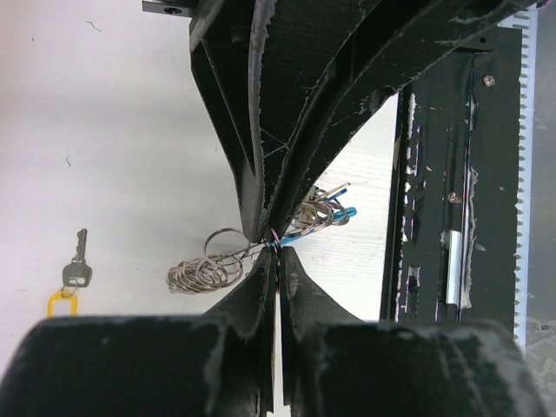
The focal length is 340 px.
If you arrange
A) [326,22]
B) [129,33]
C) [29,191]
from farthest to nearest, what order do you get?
1. [129,33]
2. [29,191]
3. [326,22]

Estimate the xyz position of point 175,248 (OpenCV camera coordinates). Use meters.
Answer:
(-0.098, 0.037, 0.310)

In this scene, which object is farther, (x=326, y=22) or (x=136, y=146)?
(x=136, y=146)

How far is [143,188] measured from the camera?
31.4 cm

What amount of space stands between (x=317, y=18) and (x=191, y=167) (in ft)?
0.899

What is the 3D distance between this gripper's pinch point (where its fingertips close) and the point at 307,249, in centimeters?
17.1

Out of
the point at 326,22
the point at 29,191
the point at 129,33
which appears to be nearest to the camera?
the point at 326,22

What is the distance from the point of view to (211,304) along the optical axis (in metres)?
0.307

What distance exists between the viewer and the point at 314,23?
6.1 centimetres

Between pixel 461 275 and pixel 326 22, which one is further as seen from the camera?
pixel 461 275

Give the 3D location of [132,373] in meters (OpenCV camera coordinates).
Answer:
(-0.014, 0.015, 0.030)

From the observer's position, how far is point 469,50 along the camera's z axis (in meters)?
0.340

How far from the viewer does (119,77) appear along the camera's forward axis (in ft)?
1.059

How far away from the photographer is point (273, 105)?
0.275ft

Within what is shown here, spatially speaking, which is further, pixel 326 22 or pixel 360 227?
pixel 360 227

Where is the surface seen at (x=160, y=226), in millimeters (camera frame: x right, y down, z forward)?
(-113, 17, 311)

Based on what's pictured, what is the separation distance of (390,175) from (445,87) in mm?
107

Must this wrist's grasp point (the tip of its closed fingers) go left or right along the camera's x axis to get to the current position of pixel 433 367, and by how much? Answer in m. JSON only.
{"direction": "right", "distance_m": 0.016}

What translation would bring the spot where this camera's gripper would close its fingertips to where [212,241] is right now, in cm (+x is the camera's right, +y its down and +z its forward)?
(-6.3, 1.1, 16.3)

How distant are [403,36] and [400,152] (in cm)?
28.0

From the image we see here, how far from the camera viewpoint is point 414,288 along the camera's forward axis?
1.043 ft

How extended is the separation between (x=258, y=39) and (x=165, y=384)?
2.34 inches

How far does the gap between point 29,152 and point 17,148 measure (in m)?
0.011

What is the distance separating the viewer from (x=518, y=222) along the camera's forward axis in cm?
32.7

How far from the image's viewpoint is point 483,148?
332mm

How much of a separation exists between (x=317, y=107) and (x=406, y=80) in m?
0.023

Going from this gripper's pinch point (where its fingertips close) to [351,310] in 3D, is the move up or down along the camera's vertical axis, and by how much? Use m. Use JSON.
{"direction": "down", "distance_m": 0.076}
